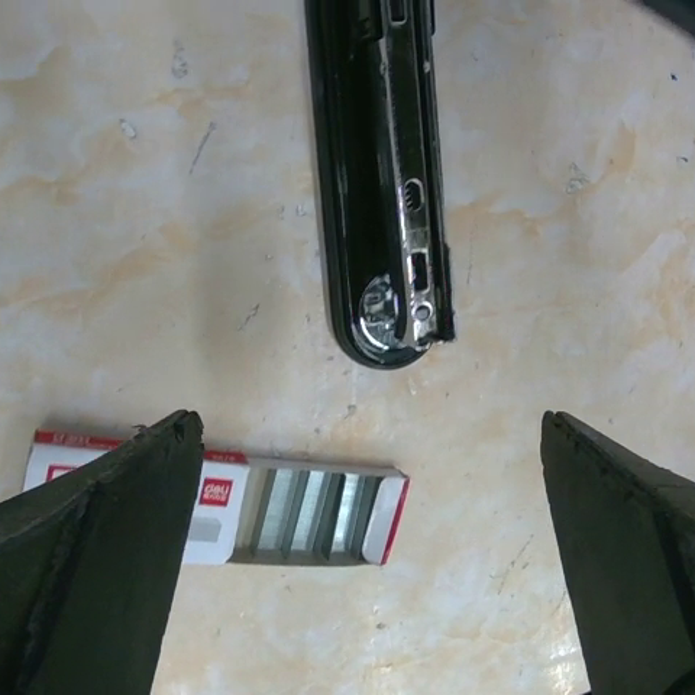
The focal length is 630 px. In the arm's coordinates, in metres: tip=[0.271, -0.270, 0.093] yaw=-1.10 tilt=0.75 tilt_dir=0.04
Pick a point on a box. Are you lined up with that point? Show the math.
Box: pixel (285, 513)
Going straight down, the gripper lands at: (288, 360)
Offset right in the image ≈ -0.004 m
Offset up in the image ≈ -0.055 m
Image right, in the arm's axes = (cos(yaw), sin(yaw)) = (cos(-1.10), sin(-1.10)) = (0.454, -0.891)
Image up, in the arm's axes = (-sin(yaw), cos(yaw)) = (0.891, 0.454)
Move = offset right × image right + offset up × image up = -0.004 × (0.454, -0.891) + (-0.055) × (0.891, 0.454) = (-0.051, -0.021) m
New position = tip + move = (0.271, -0.270) + (-0.051, -0.021) = (0.220, -0.291) m
Length of the move = √((-0.051)² + (-0.021)²) = 0.055 m
Lined up (within 0.02 m)? 0.055 ≥ 0.02, so no
